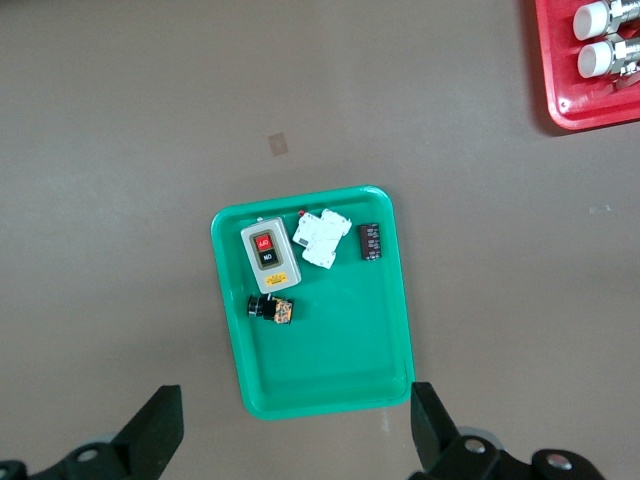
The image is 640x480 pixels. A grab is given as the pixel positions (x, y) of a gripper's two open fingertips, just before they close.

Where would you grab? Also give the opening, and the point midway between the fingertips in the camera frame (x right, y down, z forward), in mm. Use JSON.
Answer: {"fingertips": [[294, 222], [349, 238]], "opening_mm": 83, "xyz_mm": [-2, -20, 571]}

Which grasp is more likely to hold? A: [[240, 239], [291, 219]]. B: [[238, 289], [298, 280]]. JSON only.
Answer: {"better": "A", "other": "finger_hits_object"}

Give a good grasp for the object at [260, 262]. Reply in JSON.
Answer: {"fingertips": [[244, 261], [304, 249]]}

